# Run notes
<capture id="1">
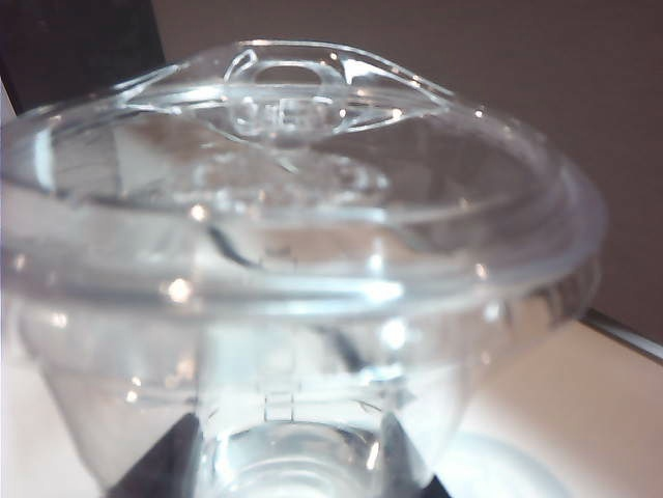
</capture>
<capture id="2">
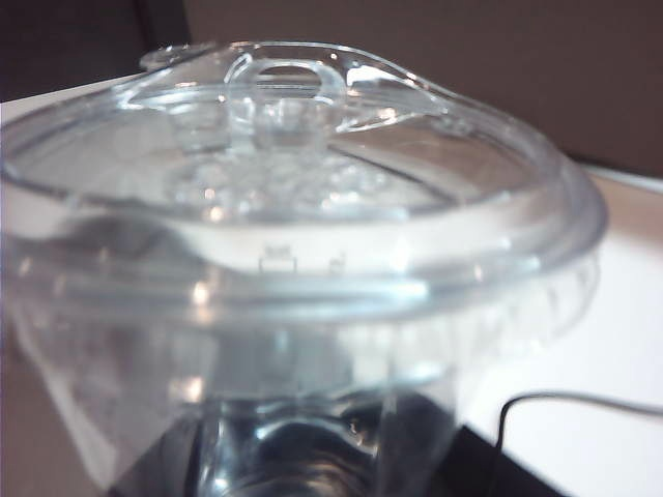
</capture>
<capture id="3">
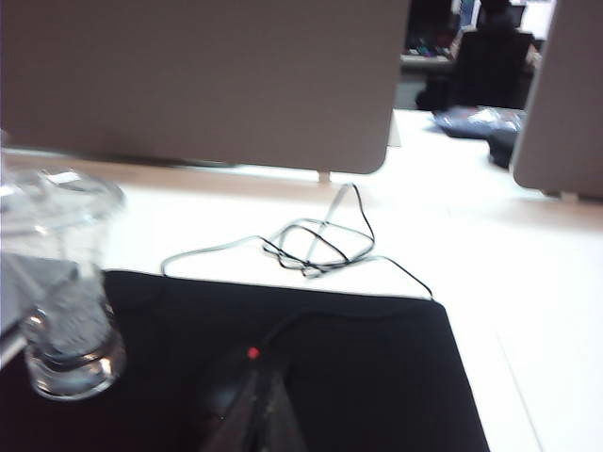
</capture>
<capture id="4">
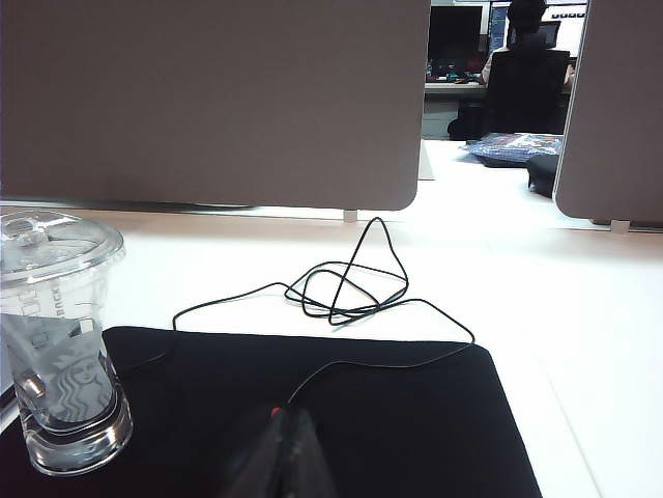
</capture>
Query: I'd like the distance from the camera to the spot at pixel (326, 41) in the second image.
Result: 27.2 in
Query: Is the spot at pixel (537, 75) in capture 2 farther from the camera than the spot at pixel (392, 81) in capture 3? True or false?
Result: false
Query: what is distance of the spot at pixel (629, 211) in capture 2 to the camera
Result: 16.6 in
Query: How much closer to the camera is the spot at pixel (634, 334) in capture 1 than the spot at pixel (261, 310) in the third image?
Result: 4.1 in
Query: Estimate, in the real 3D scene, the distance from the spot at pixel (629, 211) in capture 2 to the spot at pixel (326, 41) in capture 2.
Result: 18.6 in
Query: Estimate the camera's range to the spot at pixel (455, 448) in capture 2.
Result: 9.1 in
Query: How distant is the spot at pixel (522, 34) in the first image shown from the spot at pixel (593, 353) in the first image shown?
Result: 7.6 in
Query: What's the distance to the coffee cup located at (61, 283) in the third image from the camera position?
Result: 10.2 in
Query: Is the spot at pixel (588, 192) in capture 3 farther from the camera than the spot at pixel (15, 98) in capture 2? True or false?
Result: false
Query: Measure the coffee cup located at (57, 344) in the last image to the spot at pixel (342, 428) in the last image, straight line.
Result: 7.4 in
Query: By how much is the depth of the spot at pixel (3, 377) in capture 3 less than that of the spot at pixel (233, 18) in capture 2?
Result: 21.0 in
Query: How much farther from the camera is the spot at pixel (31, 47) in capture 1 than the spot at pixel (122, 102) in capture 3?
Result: 61.4 in
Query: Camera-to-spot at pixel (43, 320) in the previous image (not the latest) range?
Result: 10.6 in
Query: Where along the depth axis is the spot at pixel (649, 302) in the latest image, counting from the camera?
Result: 20.1 in
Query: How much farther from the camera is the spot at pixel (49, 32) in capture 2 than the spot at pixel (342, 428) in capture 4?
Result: 71.2 in
